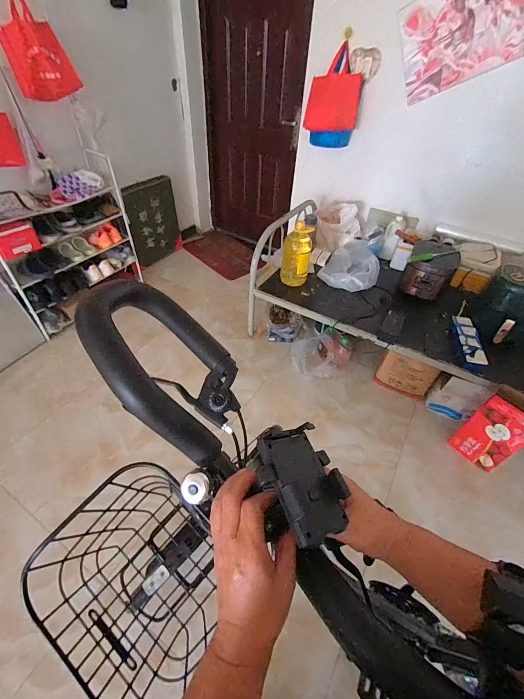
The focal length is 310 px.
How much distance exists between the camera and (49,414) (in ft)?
5.151

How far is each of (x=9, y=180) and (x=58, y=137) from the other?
35.6 centimetres

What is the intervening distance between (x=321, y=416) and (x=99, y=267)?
1.712m

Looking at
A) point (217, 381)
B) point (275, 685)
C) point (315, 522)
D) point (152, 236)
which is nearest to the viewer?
point (315, 522)

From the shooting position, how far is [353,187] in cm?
220.3

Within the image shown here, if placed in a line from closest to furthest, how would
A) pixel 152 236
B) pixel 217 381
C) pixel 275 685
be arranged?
pixel 217 381
pixel 275 685
pixel 152 236

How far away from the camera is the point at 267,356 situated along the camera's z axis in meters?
1.928

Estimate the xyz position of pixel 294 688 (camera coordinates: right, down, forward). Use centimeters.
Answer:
(9.9, 101.8, 93.4)

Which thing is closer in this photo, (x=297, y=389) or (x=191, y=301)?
(x=297, y=389)

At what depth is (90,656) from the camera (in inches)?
17.95

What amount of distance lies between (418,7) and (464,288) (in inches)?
56.40

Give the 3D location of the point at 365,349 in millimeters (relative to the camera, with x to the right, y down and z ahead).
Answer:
(686, 2, 2053)

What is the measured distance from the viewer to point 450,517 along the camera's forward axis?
1.366m

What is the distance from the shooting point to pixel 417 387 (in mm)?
1737

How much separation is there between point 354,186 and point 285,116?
2.537ft

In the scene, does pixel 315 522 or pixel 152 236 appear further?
pixel 152 236

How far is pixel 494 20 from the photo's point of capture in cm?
140.7

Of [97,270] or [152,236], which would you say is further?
[152,236]

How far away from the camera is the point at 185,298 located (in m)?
2.573

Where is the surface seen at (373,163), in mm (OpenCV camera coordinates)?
(735, -1224, 2045)

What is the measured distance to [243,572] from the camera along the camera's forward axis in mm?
262

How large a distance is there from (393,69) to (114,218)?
185.6 cm

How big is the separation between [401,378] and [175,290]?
1.852 m
